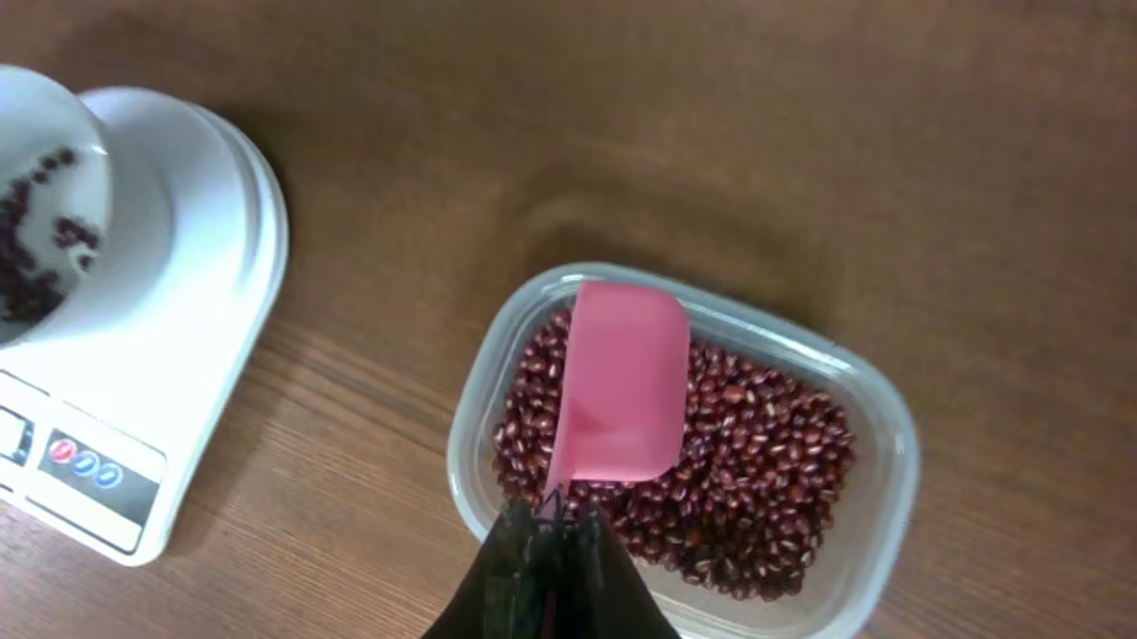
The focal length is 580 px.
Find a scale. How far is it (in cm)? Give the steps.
Location: (116, 389)
Edges: (71, 536), (204, 111)
Size in the image = sqrt((204 - 71)^2 + (536 - 111)^2) = 445 px
Actual size ≈ 22.2 cm
Depth = focal length * actual size / size in the image = 580 * 22.2 / 445 = 28.9 cm
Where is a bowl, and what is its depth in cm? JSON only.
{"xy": [826, 611], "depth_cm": 20.0}
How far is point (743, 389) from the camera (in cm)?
23.3
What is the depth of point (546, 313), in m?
0.23
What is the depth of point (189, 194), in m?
0.27
